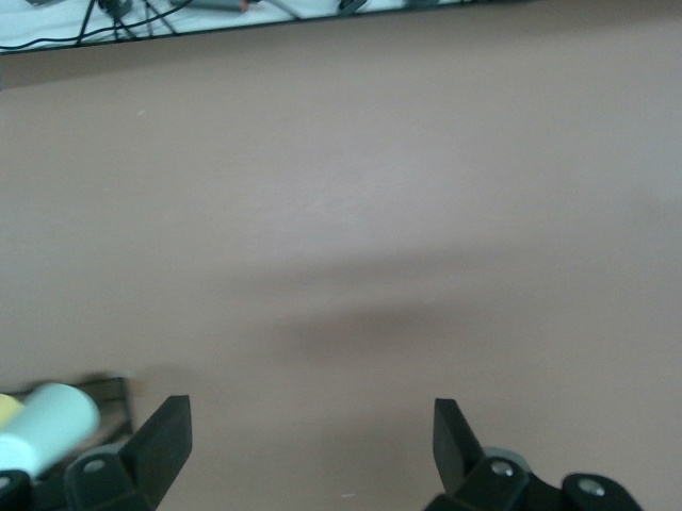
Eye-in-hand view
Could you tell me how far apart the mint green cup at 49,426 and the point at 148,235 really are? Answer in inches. 9.6
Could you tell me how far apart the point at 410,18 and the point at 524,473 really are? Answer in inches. 21.9
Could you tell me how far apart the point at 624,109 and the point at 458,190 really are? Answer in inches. 9.4
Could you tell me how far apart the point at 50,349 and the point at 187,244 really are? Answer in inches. 9.6
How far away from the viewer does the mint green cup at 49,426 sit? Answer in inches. 17.1
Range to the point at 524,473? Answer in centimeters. 10.3
